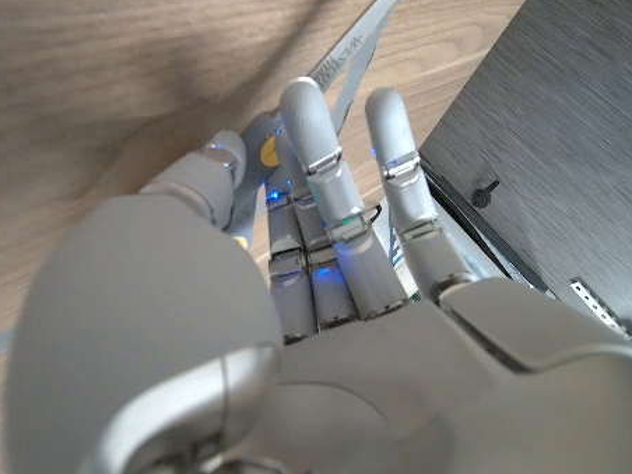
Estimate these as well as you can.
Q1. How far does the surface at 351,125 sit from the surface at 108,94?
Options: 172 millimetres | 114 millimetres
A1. 172 millimetres

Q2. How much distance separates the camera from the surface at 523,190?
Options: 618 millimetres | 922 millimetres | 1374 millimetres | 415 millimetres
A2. 1374 millimetres

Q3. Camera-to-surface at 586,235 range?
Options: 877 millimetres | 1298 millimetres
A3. 1298 millimetres

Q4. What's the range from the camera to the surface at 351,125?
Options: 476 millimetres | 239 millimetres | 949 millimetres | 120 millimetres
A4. 239 millimetres

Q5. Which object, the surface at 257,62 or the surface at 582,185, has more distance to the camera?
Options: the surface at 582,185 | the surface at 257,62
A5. the surface at 582,185

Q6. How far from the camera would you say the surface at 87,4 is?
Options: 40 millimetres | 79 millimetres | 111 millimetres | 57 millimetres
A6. 79 millimetres

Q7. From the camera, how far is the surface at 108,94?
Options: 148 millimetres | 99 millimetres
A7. 99 millimetres

